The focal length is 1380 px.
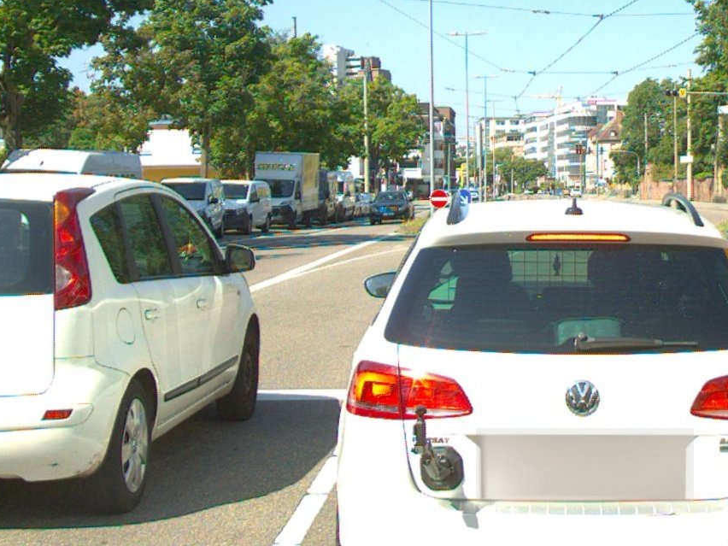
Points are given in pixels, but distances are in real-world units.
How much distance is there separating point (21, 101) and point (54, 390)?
31938mm

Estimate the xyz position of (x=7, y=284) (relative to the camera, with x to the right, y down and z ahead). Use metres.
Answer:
(-1.49, 0.04, 6.10)

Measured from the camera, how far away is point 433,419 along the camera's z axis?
14.8 feet

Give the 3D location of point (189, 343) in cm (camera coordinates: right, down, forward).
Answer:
(-92, 36, 762)

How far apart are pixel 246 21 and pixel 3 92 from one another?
20.6 m

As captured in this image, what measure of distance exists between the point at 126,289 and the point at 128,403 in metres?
0.52

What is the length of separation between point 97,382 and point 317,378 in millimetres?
5104

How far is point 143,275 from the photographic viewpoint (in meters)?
7.38

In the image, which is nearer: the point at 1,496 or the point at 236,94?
the point at 1,496

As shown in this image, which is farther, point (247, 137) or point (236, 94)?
point (247, 137)

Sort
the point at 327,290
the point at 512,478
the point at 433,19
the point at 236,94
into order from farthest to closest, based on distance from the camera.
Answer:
the point at 236,94, the point at 433,19, the point at 327,290, the point at 512,478

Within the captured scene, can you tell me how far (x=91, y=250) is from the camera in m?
6.43

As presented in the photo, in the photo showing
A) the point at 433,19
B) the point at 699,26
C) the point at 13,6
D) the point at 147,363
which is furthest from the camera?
the point at 699,26

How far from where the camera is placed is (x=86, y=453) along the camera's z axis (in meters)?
6.21

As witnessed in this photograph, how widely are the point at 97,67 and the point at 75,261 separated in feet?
137

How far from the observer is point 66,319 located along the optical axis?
6201mm

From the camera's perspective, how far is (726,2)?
5737 cm

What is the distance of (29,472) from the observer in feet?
20.1

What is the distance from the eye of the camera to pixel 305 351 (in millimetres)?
13045

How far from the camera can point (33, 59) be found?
3434 centimetres

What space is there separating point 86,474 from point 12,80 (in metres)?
30.4

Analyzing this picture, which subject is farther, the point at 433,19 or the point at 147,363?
the point at 433,19

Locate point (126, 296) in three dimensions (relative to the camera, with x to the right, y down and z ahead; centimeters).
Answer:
(-110, 10, 669)
